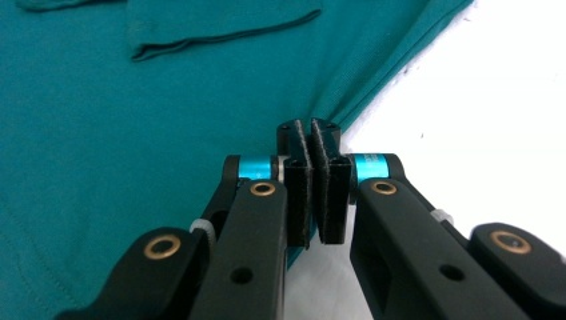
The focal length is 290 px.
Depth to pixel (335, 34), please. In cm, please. roughly 14 centimetres
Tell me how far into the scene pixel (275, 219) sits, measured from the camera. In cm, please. roughly 7 centimetres
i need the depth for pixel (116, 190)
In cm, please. roughly 11 centimetres
